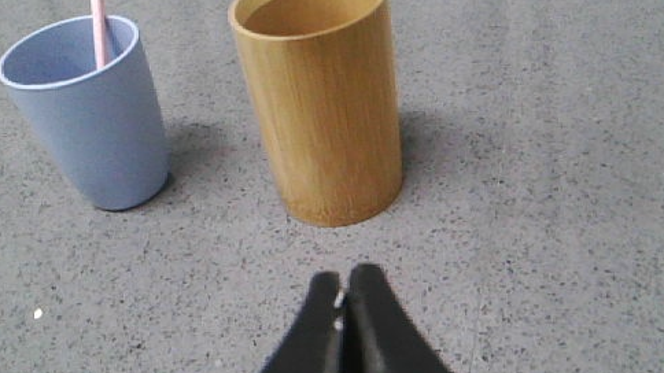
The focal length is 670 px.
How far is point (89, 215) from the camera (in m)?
0.427
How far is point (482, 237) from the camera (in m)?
0.374
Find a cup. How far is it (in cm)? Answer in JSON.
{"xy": [95, 117], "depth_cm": 36.9}
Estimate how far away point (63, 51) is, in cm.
41.6
